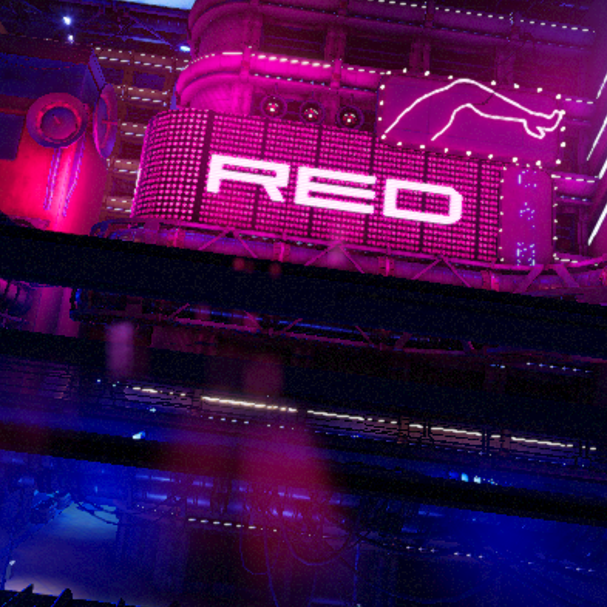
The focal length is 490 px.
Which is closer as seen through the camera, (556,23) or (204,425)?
(204,425)

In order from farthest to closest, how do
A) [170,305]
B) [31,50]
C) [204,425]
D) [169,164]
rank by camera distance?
[31,50]
[169,164]
[170,305]
[204,425]

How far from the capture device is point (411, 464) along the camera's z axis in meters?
12.8

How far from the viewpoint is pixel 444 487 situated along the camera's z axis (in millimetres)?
979

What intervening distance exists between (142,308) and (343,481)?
2249cm

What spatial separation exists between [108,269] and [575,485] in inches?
591

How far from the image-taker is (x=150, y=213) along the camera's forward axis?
80.3 ft

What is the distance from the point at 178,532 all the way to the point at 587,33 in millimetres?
35342

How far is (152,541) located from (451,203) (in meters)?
22.7

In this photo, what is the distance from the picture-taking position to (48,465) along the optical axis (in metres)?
12.4

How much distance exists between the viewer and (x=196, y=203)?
2433 centimetres

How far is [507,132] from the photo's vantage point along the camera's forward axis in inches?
1088

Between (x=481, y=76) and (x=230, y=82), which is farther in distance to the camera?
(x=481, y=76)

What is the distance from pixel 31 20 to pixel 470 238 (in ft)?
118

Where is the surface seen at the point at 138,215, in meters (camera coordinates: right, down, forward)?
(-8.76, -4.65, 24.97)

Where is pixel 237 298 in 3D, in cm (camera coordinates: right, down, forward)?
(-13, -1, 91)

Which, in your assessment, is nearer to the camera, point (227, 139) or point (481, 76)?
point (227, 139)

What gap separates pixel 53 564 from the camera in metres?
23.4

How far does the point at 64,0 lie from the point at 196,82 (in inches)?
596

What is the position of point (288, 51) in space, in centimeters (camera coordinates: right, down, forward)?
(-103, -1484, 2873)

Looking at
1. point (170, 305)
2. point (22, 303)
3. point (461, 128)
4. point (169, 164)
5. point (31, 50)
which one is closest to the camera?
point (170, 305)

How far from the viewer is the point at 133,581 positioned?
2316 centimetres

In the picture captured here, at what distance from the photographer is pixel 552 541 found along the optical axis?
15.3 m
